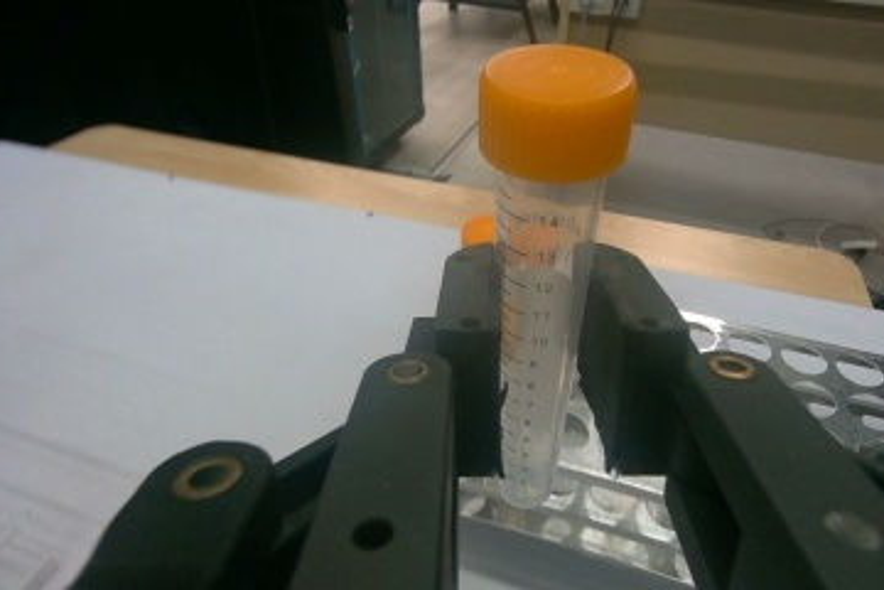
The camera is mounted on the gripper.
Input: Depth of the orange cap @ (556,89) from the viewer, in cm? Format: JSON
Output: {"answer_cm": 5.9}
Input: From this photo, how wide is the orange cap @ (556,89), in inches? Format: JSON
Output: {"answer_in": 0.7}
